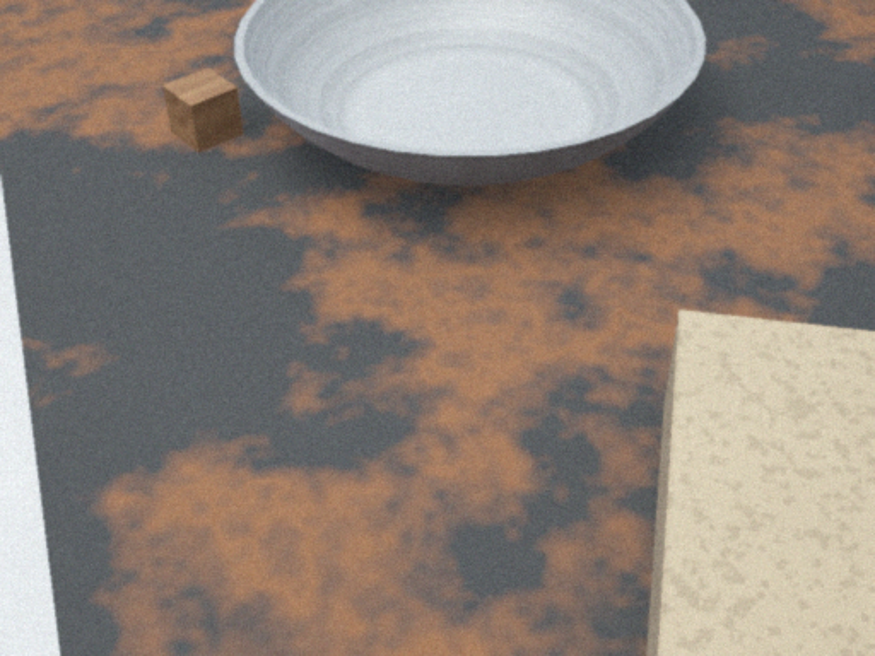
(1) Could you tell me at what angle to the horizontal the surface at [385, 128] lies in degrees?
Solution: 0°.
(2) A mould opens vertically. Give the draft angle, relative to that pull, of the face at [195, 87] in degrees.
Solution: 90°.
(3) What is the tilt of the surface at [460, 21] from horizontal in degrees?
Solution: 36°.
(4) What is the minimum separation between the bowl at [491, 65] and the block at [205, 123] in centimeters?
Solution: 1.0 centimetres.
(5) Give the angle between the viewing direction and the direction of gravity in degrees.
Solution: 49°.
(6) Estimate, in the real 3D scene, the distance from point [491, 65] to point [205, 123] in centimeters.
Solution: 11.5 centimetres.
